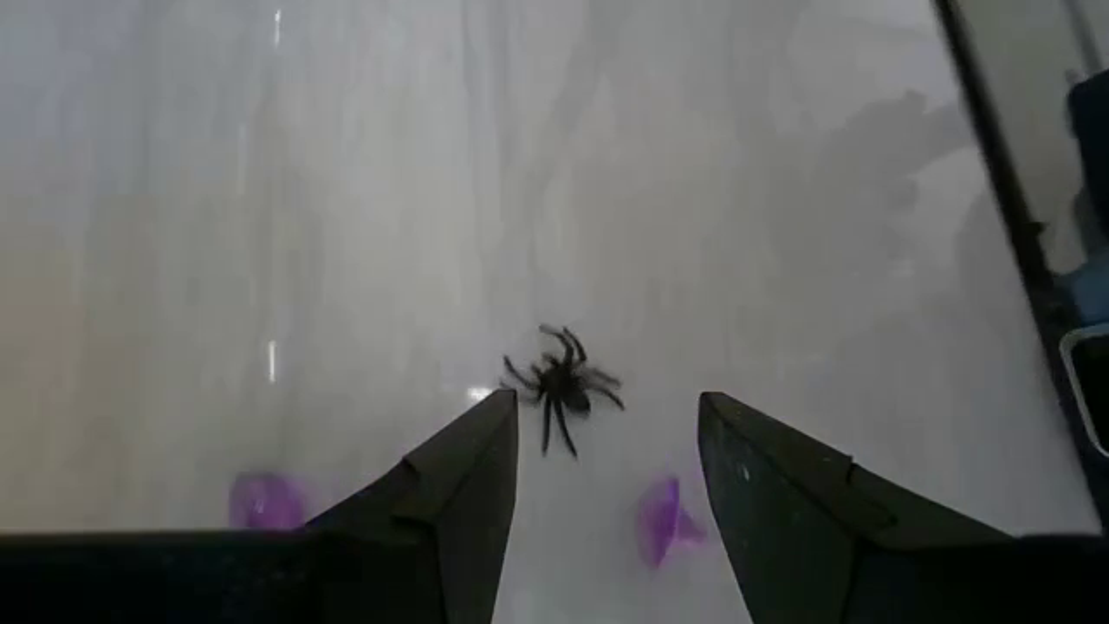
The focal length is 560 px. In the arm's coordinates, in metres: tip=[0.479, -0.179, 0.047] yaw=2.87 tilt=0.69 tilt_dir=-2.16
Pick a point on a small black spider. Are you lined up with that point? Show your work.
Small black spider: pixel (560, 383)
Spot straight below the gripper: (556, 436)
Offset right in the picture ≈ 0.001 m
Offset up in the picture ≈ 0.014 m
Picture right, in the arm's axes = (cos(yaw), sin(yaw)) = (cos(2.87), sin(2.87)) = (-0.963, 0.268)
Picture up, in the arm's axes = (-sin(yaw), cos(yaw)) = (-0.268, -0.963)
Move = offset right × picture right + offset up × picture up = 0.001 × (-0.963, 0.268) + 0.014 × (-0.268, -0.963) = (-0.005, -0.013) m
New position = tip + move = (0.479, -0.179) + (-0.005, -0.013) = (0.474, -0.192) m
Length of the move = √((-0.005)² + (-0.013)²) = 0.014 m
Lined up (within 0.02 m)? 0.014 < 0.02, so yes
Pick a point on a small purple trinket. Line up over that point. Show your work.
Small purple trinket: pixel (267, 501)
Spot straight below the gripper: (556, 436)
Offset right in the picture ≈ -0.069 m
Offset up in the picture ≈ -0.016 m
Picture right, in the arm's axes = (cos(yaw), sin(yaw)) = (cos(2.87), sin(2.87)) = (-0.963, 0.268)
Picture up, in the arm's axes = (-sin(yaw), cos(yaw)) = (-0.268, -0.963)
Move = offset right × picture right + offset up × picture up = -0.069 × (-0.963, 0.268) + (-0.016) × (-0.268, -0.963) = (0.071, -0.003) m
New position = tip + move = (0.479, -0.179) + (0.071, -0.003) = (0.550, -0.182) m
Length of the move = √(0.071² + (-0.003)²) = 0.071 m
Lined up before moving (within 0.02 m)? 0.071 ≥ 0.02, so no
